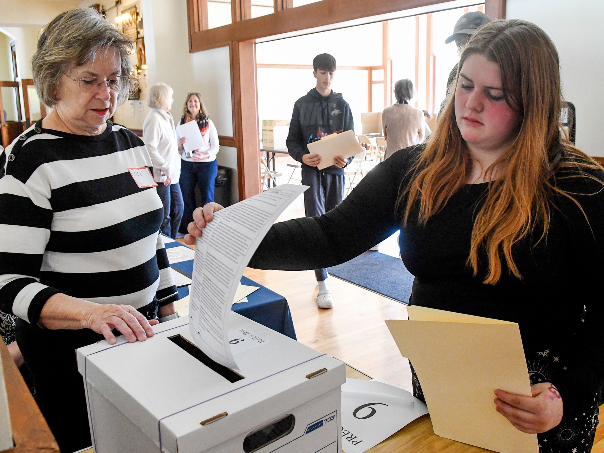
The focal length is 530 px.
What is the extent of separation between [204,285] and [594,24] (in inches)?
111

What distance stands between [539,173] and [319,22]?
4.13m

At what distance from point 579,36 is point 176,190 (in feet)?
12.9

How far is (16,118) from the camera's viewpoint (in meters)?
16.8

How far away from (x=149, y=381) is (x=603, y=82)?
2.85 metres

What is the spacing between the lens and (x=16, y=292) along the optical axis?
1.06 m

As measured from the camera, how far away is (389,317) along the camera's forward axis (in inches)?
145

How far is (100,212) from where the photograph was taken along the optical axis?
1.23m

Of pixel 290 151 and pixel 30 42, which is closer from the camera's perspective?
pixel 290 151

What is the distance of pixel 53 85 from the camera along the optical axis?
1.28 metres

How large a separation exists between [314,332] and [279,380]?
278cm

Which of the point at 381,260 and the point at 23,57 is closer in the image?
the point at 381,260

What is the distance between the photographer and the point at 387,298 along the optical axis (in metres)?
4.03

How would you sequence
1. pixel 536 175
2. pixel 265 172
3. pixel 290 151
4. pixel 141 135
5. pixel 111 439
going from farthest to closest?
pixel 265 172 > pixel 141 135 > pixel 290 151 > pixel 536 175 > pixel 111 439

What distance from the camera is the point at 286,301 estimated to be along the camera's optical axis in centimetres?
210

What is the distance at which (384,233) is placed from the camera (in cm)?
119

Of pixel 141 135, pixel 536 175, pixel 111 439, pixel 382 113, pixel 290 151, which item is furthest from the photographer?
pixel 141 135

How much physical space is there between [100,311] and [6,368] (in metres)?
0.30

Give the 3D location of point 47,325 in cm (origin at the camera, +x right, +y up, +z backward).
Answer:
(-50, -19, -106)

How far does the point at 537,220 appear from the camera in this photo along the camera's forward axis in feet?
3.10

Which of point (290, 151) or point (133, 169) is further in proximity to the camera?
point (290, 151)

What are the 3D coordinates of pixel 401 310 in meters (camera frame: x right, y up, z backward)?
(0.71, -0.60, -3.76)

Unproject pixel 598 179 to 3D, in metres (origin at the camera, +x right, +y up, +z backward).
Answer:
(0.54, 0.09, -0.93)
